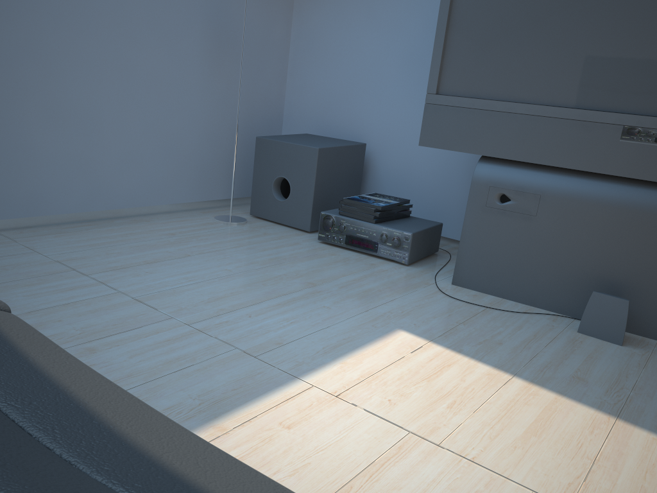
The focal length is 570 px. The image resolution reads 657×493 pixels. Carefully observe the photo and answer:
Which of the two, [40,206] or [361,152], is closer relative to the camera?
[40,206]

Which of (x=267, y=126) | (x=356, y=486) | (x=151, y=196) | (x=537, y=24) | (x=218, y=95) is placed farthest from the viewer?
(x=267, y=126)

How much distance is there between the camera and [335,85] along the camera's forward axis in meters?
3.07

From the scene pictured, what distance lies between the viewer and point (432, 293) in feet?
6.70

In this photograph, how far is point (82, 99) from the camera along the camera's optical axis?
2.33m

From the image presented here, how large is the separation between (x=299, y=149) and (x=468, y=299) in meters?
1.11

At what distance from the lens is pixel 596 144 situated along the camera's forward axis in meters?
1.88

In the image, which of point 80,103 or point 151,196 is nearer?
point 80,103

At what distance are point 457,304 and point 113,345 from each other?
1127 mm

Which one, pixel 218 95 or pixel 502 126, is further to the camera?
pixel 218 95

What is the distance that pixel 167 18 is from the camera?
2552mm

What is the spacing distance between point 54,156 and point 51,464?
7.27ft

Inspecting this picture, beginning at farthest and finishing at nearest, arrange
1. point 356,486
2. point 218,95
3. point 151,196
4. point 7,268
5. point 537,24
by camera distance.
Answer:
point 218,95, point 151,196, point 537,24, point 7,268, point 356,486

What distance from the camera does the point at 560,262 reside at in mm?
1962

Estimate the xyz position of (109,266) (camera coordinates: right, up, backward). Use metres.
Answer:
(-0.74, -0.07, -1.93)

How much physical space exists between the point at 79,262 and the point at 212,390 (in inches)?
38.0

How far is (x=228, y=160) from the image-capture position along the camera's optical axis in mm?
3052

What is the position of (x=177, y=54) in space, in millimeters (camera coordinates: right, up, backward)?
(-700, 888, -2637)

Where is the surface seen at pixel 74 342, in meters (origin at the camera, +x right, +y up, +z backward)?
(-0.61, -0.23, -1.36)

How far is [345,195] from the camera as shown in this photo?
288cm

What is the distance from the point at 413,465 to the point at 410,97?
2.12m

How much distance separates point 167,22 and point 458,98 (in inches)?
53.8

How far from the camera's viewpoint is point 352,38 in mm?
2964
